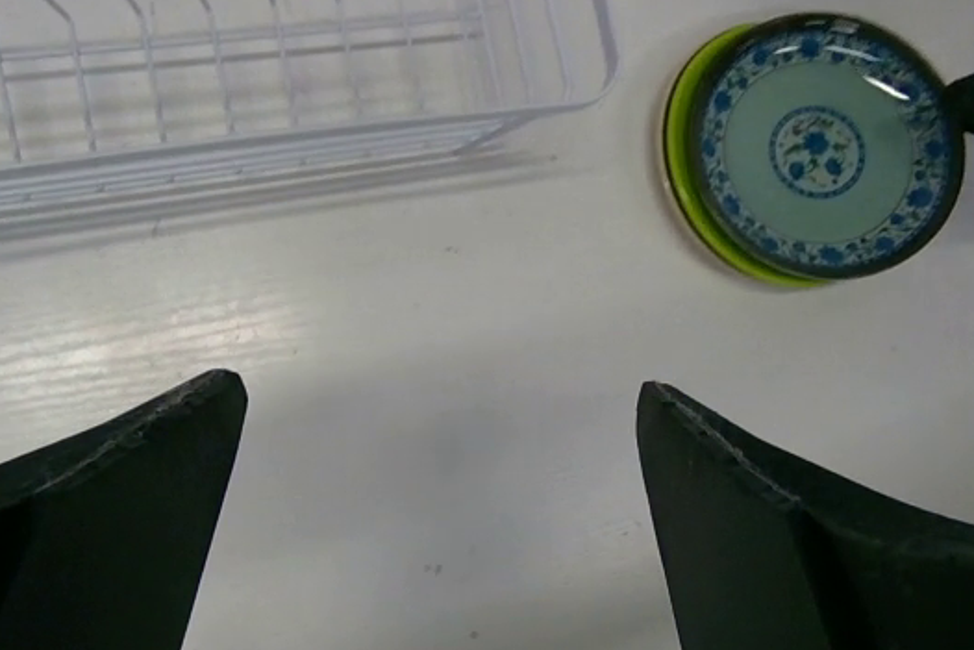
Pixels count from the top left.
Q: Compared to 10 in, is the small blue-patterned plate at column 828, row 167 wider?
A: No.
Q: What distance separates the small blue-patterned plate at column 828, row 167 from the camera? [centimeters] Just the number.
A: 41
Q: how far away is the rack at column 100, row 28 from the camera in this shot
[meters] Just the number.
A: 0.34
